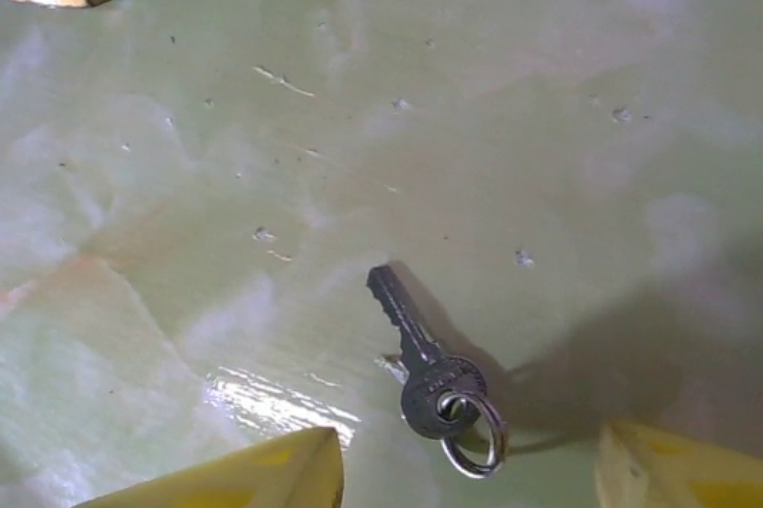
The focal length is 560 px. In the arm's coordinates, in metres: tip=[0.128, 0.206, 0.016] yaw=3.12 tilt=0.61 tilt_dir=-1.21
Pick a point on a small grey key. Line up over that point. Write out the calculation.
Small grey key: at (422, 360)
Spot straight below the gripper: (478, 440)
Error right in the picture ≈ -0.010 m
Error up in the picture ≈ 0.014 m
Picture right, in the arm's axes = (cos(yaw), sin(yaw)) = (cos(3.12), sin(3.12)) = (-1.000, 0.022)
Picture up, in the arm's axes = (-sin(yaw), cos(yaw)) = (-0.022, -1.000)
Move = error right * picture right + error up * picture up = -0.010 * (-1.000, 0.022) + 0.014 * (-0.022, -1.000) = (0.010, -0.014) m
New position = tip + move = (0.128, 0.206) + (0.010, -0.014) = (0.138, 0.192) m
Length of the move = sqrt(0.010^2 + (-0.014)^2) = 0.017 m
Lined up before the move (within 0.02 m)? 0.017 < 0.02, so yes
